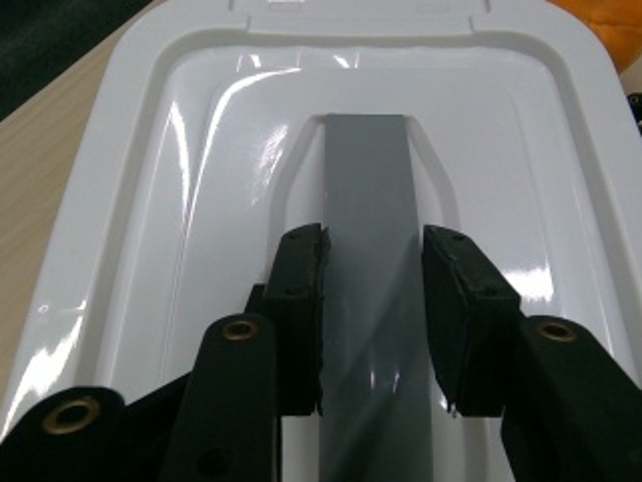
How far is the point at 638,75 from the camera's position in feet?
1.201

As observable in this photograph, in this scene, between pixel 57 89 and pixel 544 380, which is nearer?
pixel 544 380

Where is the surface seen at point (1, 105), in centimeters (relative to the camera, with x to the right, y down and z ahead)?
(-93.8, -39.8, 130.4)

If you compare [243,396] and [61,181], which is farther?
[61,181]

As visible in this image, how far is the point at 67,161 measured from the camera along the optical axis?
345 mm

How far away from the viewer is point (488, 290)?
7.6cm

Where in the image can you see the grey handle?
(368, 201)

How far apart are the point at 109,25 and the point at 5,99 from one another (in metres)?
0.407

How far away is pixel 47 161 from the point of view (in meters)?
0.346

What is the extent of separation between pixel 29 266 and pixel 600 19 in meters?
0.419

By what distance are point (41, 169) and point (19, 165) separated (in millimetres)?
19

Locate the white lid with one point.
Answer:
(193, 201)

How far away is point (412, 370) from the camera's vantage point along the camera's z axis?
0.093 m

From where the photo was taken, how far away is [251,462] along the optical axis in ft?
0.154

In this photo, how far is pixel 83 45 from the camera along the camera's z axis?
1423mm

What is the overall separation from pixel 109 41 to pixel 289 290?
17.06 inches

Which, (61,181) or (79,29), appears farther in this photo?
(79,29)

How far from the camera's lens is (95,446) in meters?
0.053

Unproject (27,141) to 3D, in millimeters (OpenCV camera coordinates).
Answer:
(-236, -80, 357)
